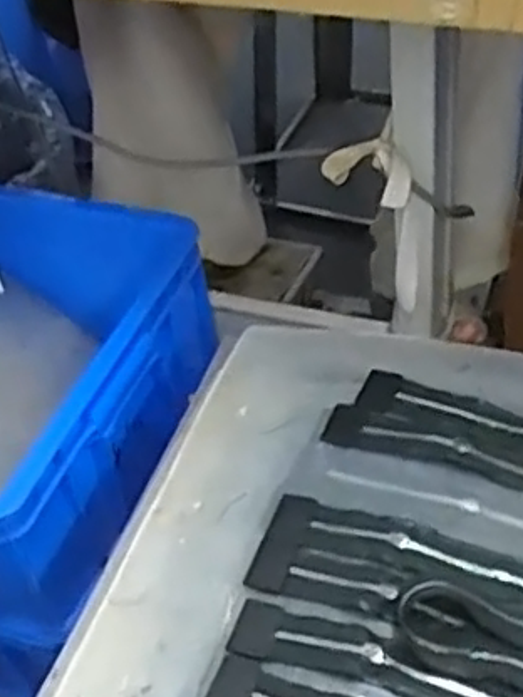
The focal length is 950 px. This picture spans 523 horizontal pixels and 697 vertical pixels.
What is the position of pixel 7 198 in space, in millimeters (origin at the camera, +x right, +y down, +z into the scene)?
(-268, -159, 1040)

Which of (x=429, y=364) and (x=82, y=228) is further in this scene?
(x=82, y=228)

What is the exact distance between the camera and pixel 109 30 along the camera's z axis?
126.7 cm

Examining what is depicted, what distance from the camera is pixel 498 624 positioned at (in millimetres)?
568

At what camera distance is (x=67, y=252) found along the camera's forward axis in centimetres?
104.6

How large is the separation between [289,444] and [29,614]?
0.36 m

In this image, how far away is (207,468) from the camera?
2.332ft

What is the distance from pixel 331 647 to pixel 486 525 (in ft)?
0.45

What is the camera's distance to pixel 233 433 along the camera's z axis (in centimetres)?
73.5

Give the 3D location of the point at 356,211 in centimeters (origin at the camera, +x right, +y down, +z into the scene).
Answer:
(16.4, -23.5, 163.7)

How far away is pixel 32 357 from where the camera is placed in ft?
3.16

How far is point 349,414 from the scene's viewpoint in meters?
0.70

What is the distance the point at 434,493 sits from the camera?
2.099 feet

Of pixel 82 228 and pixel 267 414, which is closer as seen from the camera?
pixel 267 414

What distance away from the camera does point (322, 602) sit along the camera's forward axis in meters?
0.59

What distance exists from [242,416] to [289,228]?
35.83 inches

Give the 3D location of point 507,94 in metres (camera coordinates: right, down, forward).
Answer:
(0.265, -0.274, 1.015)

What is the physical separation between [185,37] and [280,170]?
0.33m

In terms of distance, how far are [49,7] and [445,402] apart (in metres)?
0.77

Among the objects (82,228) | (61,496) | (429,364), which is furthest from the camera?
(82,228)

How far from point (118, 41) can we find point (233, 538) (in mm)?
863

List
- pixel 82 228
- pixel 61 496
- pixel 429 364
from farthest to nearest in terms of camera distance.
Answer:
pixel 82 228, pixel 61 496, pixel 429 364
